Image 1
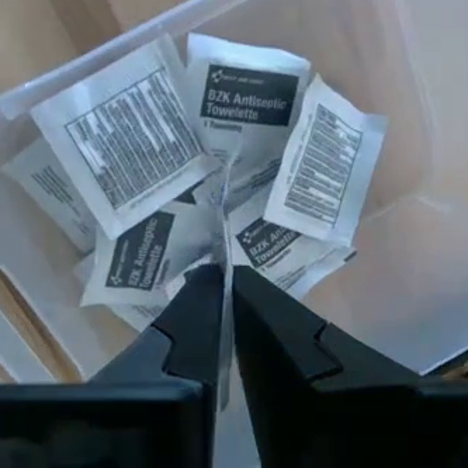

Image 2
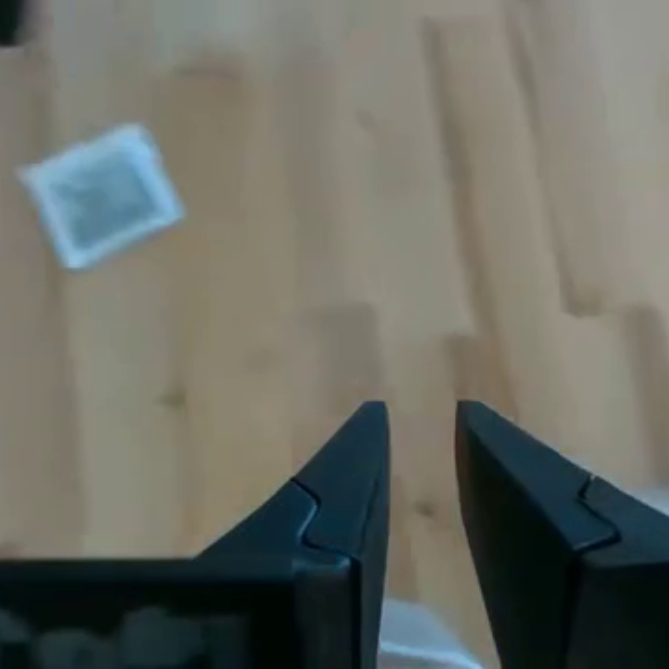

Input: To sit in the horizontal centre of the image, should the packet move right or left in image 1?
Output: left
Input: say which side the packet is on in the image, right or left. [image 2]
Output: left
